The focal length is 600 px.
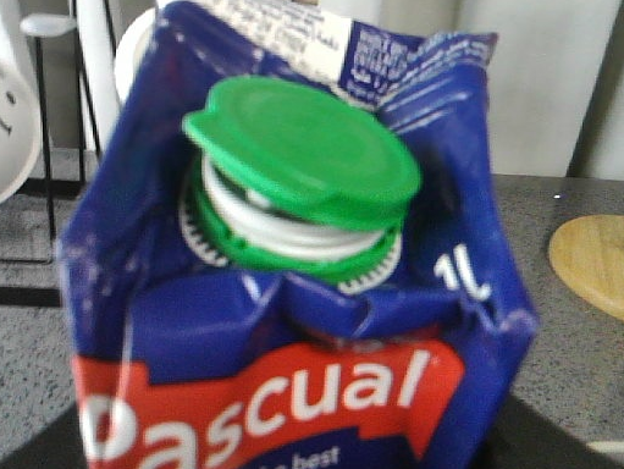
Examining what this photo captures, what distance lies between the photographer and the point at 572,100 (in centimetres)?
49.5

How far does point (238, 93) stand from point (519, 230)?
435 mm

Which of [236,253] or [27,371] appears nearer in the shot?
[236,253]

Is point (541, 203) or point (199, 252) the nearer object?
point (199, 252)

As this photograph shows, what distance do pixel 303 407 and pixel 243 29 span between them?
0.055 metres

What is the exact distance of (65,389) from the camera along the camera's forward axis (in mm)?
299

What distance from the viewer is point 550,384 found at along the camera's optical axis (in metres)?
0.332

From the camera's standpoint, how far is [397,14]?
0.448 m

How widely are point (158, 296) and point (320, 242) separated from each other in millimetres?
19

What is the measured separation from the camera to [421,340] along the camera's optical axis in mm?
70

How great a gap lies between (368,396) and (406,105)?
0.042 meters

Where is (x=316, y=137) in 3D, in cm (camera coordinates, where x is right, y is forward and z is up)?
(0.1, 7.2, 1.2)

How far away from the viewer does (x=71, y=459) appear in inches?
2.86

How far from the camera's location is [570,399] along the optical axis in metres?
0.322

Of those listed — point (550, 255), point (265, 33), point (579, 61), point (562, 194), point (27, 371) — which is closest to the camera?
point (265, 33)

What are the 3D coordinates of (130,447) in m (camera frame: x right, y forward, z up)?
(-0.019, 0.063, -0.022)

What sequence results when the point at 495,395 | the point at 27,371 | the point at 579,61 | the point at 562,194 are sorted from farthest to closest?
1. the point at 562,194
2. the point at 579,61
3. the point at 27,371
4. the point at 495,395

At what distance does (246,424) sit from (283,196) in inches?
1.04

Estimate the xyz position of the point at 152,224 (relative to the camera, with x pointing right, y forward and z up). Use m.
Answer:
(-0.018, 0.067, 0.001)

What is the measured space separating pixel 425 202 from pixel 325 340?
0.079ft

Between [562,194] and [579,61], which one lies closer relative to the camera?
[579,61]

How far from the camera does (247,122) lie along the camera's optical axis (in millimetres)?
69

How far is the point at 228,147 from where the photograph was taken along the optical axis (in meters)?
0.065
